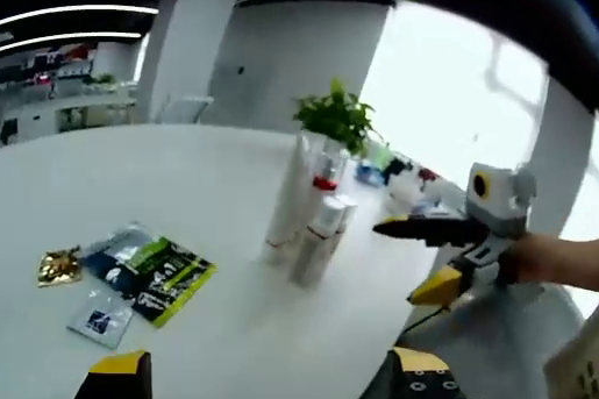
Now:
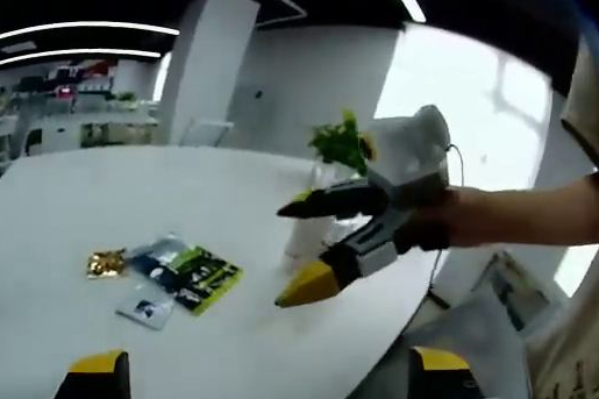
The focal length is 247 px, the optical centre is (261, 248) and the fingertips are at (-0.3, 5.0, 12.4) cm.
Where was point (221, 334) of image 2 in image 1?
[190, 346]
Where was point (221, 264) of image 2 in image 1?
[189, 259]
